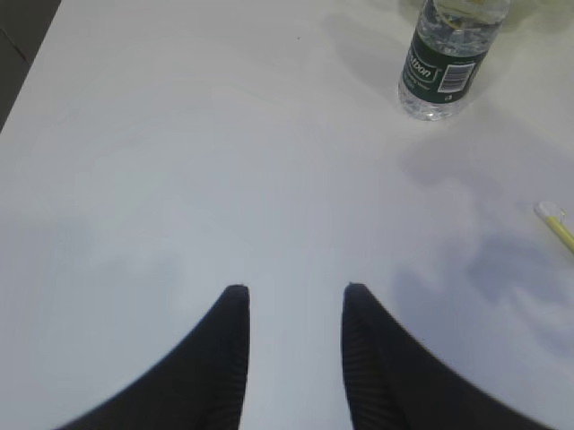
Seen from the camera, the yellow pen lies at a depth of 34.7 centimeters.
